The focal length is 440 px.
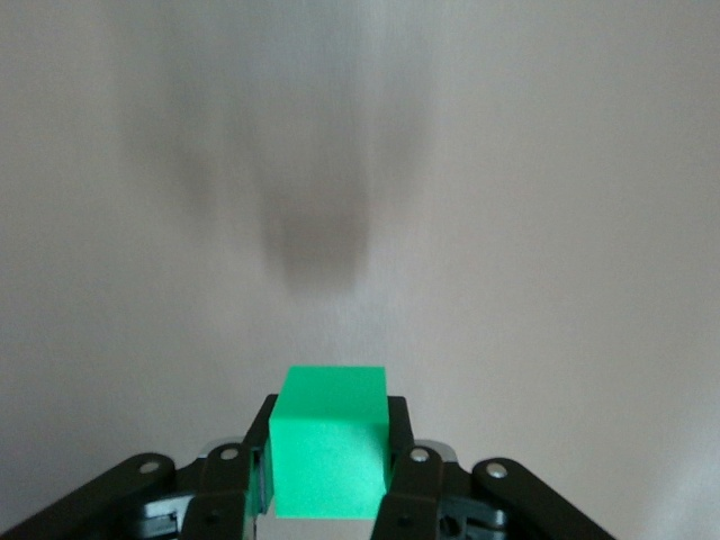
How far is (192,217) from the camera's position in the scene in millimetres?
202

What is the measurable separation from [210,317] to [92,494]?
125 millimetres

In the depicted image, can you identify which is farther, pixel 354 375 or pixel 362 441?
pixel 354 375

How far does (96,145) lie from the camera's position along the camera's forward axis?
190 millimetres

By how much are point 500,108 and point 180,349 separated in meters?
0.195

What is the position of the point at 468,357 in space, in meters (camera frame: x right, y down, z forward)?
(0.058, 0.045, 0.240)

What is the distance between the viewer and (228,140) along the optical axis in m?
0.192

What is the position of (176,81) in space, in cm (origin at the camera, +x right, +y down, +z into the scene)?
(-8.0, -8.2, 18.4)

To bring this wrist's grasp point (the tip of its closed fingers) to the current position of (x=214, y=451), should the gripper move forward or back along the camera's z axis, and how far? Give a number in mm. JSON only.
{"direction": "back", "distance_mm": 46}

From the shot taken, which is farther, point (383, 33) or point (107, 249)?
point (107, 249)

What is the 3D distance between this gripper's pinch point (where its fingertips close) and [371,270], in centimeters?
8.4

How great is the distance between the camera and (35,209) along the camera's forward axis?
19.7 centimetres

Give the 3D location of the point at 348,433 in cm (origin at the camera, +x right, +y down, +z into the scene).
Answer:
(-0.4, 4.4, 12.0)

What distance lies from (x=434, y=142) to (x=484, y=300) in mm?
85

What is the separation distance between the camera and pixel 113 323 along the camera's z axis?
217mm

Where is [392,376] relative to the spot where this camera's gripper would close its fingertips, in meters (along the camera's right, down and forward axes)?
(0.026, -0.006, 0.076)

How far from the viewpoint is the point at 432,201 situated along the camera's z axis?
0.678 feet

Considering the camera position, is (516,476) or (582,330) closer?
(516,476)

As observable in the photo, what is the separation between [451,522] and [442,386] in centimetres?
14.0

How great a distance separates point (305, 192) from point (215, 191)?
41 millimetres

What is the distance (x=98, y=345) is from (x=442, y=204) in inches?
7.36

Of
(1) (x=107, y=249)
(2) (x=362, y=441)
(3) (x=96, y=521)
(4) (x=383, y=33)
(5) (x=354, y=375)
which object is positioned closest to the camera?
(3) (x=96, y=521)

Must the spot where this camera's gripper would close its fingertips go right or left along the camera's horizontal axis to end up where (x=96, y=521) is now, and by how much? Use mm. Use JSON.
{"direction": "left", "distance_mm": 46}

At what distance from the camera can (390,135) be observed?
196mm

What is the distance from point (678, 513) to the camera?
0.286 metres

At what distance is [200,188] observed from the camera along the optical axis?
198 millimetres

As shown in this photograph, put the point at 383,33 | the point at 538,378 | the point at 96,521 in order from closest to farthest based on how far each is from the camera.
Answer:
the point at 96,521 < the point at 383,33 < the point at 538,378
